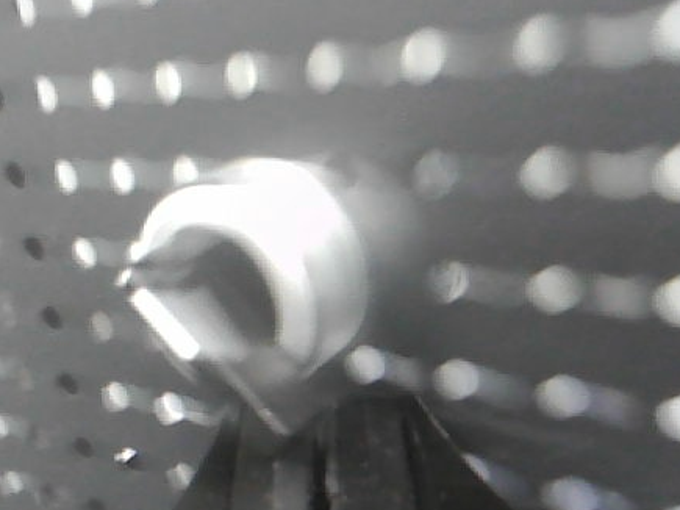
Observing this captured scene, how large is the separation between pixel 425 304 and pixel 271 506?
0.060 metres

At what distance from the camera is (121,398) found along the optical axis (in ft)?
0.583

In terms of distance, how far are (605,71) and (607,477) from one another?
0.215 ft

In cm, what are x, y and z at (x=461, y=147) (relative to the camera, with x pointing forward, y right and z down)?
(12.5, 2.0, -1.7)

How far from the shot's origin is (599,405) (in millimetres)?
126

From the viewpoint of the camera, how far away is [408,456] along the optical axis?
0.311 ft

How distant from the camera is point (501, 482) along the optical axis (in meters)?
0.141

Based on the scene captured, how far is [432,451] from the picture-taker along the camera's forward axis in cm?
9.6

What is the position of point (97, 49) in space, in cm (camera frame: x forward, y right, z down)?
(15.3, -4.8, -4.1)

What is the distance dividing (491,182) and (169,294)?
0.054 metres

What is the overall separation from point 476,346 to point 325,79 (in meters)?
0.053

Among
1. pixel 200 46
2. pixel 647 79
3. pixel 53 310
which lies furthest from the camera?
pixel 53 310

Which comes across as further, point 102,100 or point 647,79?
point 102,100

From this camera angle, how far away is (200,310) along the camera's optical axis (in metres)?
0.119

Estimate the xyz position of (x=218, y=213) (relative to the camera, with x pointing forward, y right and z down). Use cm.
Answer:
(13.4, -2.1, -0.7)

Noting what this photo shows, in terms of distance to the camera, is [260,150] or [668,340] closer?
[668,340]

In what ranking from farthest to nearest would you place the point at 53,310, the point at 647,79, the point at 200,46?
the point at 53,310 > the point at 200,46 > the point at 647,79

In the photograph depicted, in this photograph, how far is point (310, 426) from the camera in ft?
0.343

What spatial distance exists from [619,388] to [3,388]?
0.495ft

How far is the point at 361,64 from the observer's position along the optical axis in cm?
12.9

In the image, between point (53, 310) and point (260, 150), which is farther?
point (53, 310)

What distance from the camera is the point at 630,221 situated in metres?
0.116
